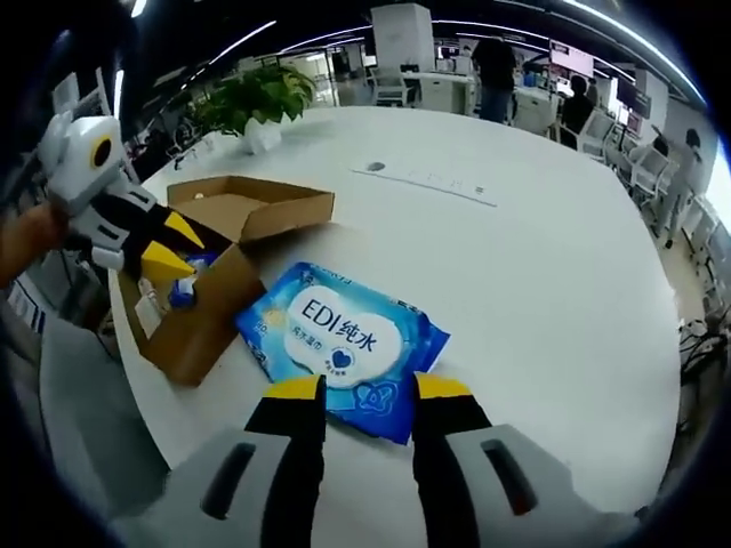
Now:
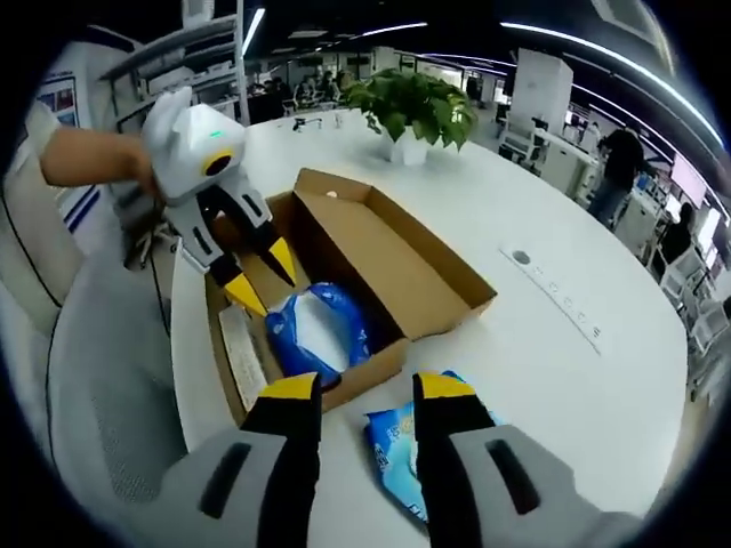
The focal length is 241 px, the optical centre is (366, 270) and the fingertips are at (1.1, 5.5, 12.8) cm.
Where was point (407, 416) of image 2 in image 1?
[269, 309]
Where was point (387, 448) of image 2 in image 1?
[259, 342]
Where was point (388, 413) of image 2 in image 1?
[249, 311]
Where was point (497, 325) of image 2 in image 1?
[355, 221]
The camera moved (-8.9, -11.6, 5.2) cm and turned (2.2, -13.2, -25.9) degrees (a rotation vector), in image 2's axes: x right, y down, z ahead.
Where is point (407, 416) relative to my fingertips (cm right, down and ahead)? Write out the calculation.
In image 1: (269, 309)
Lens distortion: too large to triangulate
Depth by eye ≈ 18.1 cm
Right of the camera ≈ 3.6 cm
Down from the camera ≈ 12.8 cm
From the fingertips = (right, down, depth) - fingertips = (3.6, 12.8, 18.1) - (1.1, 5.5, 12.8) = (2.5, 7.3, 5.3) cm
Between the fingers? no
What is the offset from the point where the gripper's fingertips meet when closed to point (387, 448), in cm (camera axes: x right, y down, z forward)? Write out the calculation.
In image 1: (259, 342)
Lens distortion: too large to triangulate
Depth by eye ≈ 16.3 cm
Right of the camera ≈ 1.8 cm
Down from the camera ≈ 15.1 cm
From the fingertips = (right, down, depth) - fingertips = (1.8, 15.1, 16.3) - (1.1, 5.5, 12.8) = (0.7, 9.6, 3.5) cm
Between the fingers? no
